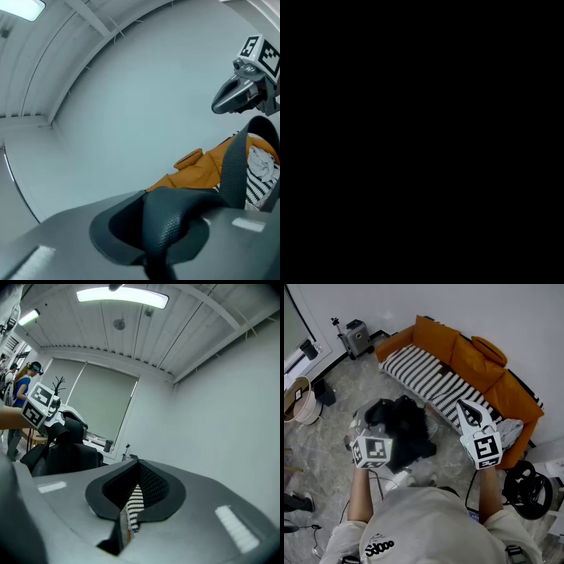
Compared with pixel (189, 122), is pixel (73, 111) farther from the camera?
Yes.

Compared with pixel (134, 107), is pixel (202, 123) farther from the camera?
No.

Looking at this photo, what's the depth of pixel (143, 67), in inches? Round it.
About 45 inches.

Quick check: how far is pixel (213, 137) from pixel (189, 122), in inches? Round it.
About 14 inches.

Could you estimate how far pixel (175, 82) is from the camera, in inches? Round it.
About 42 inches.

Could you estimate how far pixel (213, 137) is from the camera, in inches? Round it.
About 40 inches.

